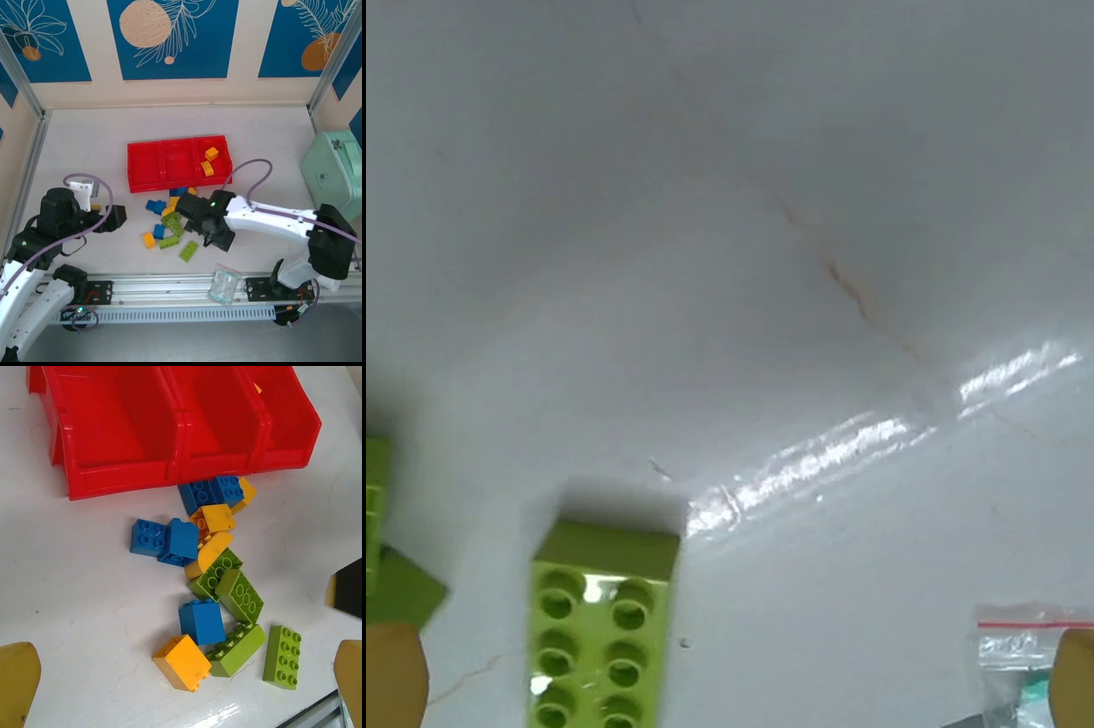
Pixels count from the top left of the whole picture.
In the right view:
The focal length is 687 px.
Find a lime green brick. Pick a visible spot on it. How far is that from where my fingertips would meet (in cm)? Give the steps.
Where the fingertips would meet: pixel (742, 662), depth ≈ 9.4 cm
Lime green brick: pixel (603, 655), depth ≈ 15.7 cm
Ahead = object depth − fingertip depth = 15.7 − 9.4 = 6.3 cm
Right of the fingertips ≈ -3.1 cm
Down from the fingertips ≈ 2.1 cm
Straight-line distance = √(ahead² + right² + down²) = √(6.3² + (-3.1)² + 2.1²) = 7.3 cm
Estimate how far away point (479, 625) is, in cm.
18.1
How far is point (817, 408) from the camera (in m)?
0.155
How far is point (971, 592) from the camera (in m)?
0.169
